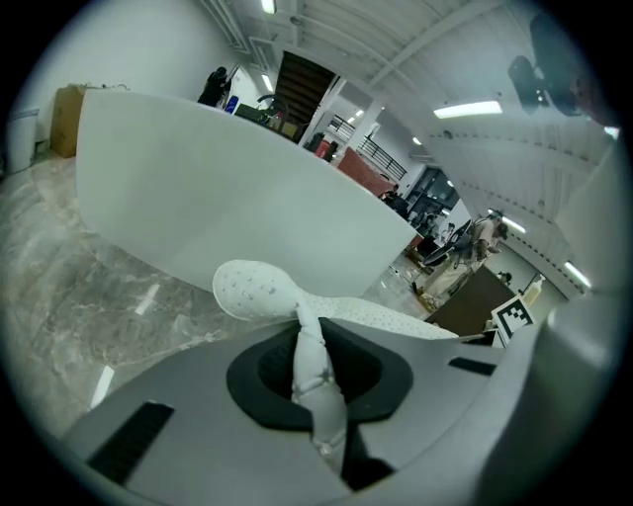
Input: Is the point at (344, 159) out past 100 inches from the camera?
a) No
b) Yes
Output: a)
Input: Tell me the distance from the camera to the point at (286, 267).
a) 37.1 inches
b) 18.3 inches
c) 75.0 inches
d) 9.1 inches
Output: b)
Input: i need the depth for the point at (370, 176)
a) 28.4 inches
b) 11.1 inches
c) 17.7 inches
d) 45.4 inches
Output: d)
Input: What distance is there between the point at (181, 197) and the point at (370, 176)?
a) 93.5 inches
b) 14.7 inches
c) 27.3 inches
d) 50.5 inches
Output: d)
